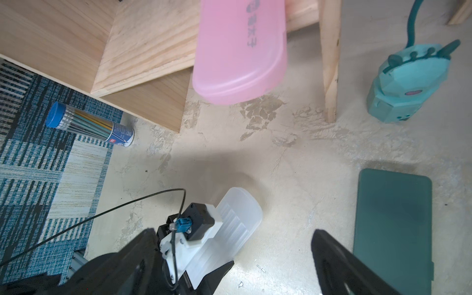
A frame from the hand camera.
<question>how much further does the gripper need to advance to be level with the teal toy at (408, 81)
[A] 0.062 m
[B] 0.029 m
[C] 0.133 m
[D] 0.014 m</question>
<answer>[C]</answer>
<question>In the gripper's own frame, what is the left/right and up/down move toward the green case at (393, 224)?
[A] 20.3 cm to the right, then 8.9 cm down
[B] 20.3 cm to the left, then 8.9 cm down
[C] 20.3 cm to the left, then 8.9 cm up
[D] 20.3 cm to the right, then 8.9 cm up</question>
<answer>[A]</answer>
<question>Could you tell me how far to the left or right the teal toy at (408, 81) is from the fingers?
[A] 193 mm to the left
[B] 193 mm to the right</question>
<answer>[B]</answer>
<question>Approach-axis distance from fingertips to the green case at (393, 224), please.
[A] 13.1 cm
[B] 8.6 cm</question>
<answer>[B]</answer>
